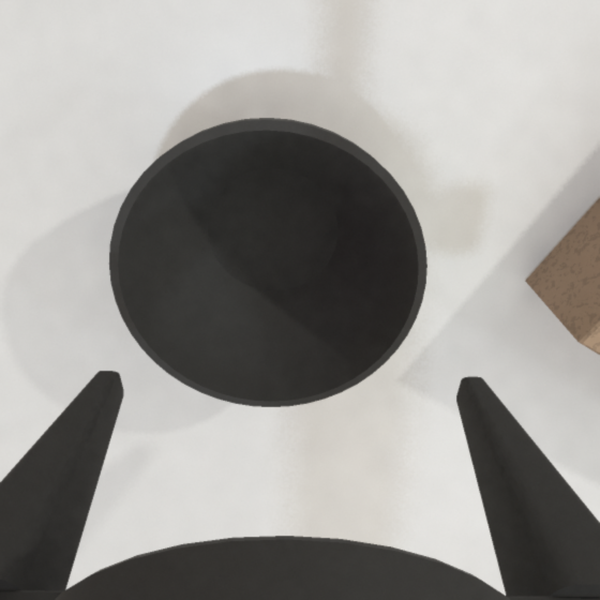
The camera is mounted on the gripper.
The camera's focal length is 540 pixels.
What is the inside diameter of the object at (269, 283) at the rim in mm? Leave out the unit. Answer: 90
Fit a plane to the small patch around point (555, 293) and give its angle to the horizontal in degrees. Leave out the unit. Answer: 90
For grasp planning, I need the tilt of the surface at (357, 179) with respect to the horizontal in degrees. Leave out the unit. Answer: 60
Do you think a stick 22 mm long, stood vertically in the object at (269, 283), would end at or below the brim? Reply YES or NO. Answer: YES.
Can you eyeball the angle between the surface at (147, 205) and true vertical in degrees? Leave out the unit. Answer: 18
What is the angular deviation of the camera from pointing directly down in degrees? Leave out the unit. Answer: 28
